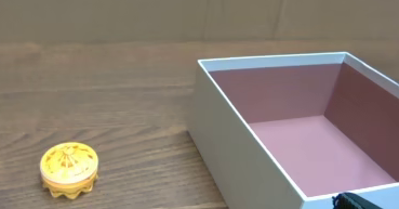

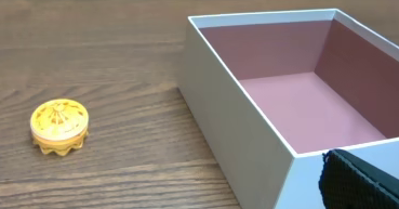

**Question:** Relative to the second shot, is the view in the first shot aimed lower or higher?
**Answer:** higher

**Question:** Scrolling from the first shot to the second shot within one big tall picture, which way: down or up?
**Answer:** down

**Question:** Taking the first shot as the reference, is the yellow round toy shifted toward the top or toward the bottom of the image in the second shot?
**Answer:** toward the top

